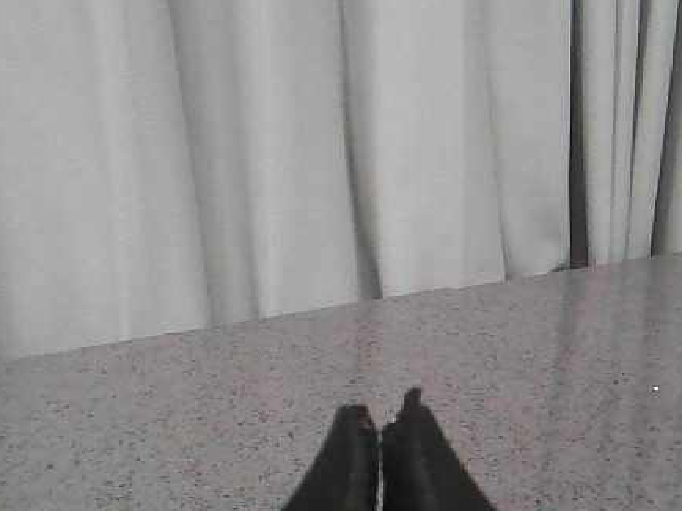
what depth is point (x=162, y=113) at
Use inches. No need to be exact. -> 22 inches
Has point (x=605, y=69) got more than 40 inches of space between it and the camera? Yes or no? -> no
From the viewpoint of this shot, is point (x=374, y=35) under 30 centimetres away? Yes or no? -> no
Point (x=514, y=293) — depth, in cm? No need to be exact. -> 71 centimetres
